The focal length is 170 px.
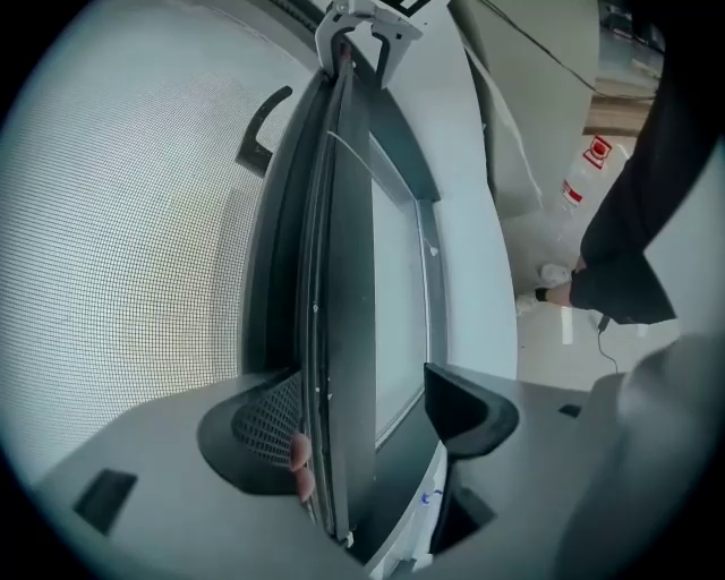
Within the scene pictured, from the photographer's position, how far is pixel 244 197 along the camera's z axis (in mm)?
131

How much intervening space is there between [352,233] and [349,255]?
19 mm

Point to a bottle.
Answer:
[588, 175]

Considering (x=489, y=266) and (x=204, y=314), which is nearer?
(x=204, y=314)

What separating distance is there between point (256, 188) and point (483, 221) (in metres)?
0.875

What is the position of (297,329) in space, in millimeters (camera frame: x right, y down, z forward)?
(-38, 24, 94)

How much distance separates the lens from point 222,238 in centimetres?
10.3

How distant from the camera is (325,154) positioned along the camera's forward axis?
11.2 cm

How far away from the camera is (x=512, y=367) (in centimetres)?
53.3

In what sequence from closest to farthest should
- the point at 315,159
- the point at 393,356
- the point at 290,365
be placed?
the point at 290,365, the point at 315,159, the point at 393,356

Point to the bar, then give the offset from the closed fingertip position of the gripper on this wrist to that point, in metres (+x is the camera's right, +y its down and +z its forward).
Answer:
[339,283], offset (-0.025, -0.056, 0.006)

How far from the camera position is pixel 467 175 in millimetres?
646

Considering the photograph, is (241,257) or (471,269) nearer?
(241,257)

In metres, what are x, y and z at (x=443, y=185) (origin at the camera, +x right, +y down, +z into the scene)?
(0.391, -0.500, 0.719)

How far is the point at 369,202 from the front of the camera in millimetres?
155

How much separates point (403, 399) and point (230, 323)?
1.724 ft

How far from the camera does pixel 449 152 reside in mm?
537

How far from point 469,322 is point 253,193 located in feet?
2.615

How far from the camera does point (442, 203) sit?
77.7cm
